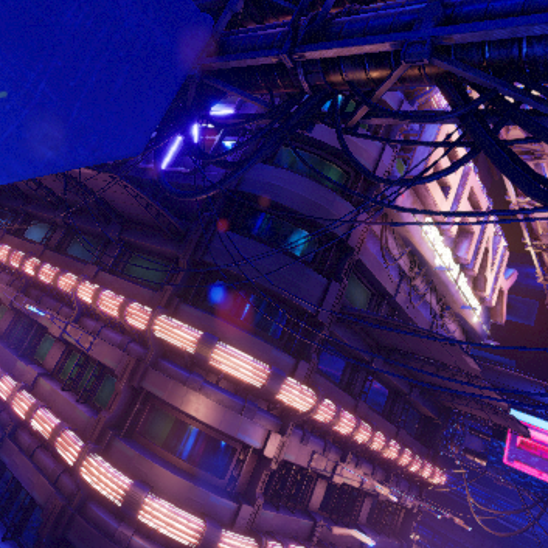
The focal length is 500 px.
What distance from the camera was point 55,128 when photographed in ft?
20.3

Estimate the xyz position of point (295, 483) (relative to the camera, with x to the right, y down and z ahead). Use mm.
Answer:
(650, 7580, 20469)

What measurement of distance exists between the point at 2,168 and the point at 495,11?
285 inches

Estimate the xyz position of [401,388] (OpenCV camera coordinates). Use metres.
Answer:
(5.84, 5.13, 25.72)

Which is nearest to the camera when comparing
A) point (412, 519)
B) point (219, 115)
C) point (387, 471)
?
point (219, 115)

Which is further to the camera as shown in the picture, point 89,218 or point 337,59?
point 89,218

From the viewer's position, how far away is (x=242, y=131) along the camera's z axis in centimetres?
2032

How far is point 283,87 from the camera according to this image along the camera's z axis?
395 inches

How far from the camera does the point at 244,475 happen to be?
17.5m

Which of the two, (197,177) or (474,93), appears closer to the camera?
(197,177)

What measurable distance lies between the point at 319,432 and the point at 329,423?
1127mm

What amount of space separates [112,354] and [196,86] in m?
11.1

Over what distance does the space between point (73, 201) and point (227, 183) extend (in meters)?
16.0

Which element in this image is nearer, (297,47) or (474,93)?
(297,47)

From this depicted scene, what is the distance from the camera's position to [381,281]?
864 inches

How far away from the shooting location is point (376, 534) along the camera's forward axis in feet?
87.6

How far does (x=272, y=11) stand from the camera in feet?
37.8

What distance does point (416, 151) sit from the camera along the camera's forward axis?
1968 cm

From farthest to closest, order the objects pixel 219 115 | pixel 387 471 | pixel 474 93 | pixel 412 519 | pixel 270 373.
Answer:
pixel 412 519 → pixel 387 471 → pixel 474 93 → pixel 270 373 → pixel 219 115

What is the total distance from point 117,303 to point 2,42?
13.9m

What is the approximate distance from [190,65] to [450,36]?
13.1ft

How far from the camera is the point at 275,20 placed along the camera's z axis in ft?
39.2

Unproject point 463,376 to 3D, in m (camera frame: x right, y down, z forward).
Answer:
(7.30, 3.76, 21.59)
